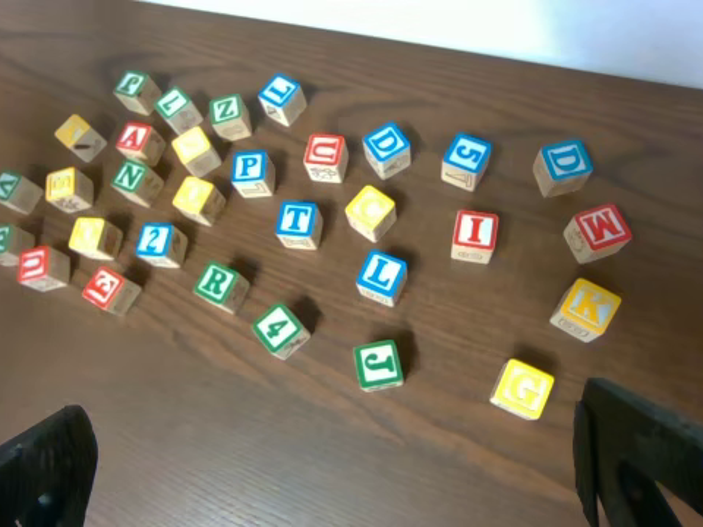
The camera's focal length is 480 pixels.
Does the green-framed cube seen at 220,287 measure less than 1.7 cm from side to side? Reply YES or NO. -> NO
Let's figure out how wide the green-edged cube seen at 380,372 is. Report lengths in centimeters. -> 3.0 cm
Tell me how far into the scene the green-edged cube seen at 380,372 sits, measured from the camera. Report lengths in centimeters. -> 33.4 cm
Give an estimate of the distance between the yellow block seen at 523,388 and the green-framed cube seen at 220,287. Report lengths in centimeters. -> 23.4 cm
